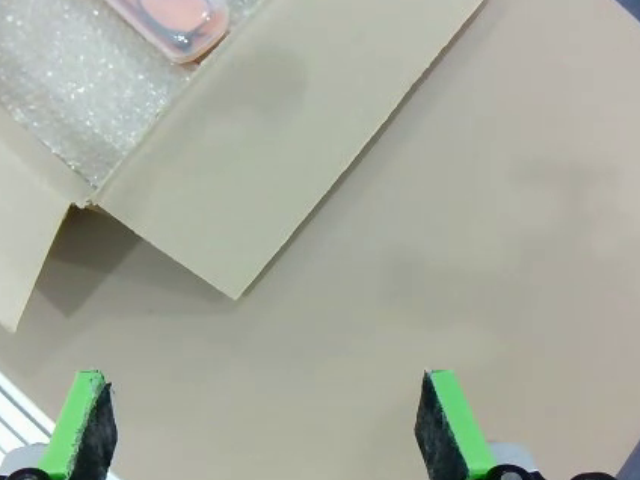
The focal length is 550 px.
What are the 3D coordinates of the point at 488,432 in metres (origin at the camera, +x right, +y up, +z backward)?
(0.134, -0.152, -0.401)

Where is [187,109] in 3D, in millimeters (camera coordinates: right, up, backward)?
(-77, 77, -310)

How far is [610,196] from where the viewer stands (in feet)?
1.373

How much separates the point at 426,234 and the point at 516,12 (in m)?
0.214

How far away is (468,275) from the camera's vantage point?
407 millimetres

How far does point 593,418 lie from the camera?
406 mm

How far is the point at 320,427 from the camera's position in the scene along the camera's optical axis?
1.295 ft

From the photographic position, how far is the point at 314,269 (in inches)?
15.82

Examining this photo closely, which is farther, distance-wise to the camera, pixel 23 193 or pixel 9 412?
pixel 9 412

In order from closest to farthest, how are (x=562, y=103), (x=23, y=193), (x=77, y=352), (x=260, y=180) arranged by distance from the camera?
(x=23, y=193), (x=260, y=180), (x=77, y=352), (x=562, y=103)

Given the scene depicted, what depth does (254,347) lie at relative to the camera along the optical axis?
1.300 feet

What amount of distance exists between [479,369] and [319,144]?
20.9 cm

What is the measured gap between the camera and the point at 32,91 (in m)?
0.392

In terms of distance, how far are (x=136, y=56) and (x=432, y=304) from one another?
299mm

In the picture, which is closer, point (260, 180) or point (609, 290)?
point (260, 180)

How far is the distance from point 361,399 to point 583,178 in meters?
0.254

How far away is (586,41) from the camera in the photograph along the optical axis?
16.83 inches

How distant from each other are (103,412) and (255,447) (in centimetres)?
29.3

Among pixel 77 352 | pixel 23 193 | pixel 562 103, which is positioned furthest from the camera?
pixel 562 103

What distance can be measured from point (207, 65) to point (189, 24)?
11.9cm

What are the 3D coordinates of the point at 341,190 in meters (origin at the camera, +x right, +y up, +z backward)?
(0.016, 0.037, -0.406)

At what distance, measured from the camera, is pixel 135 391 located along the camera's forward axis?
1.278 feet
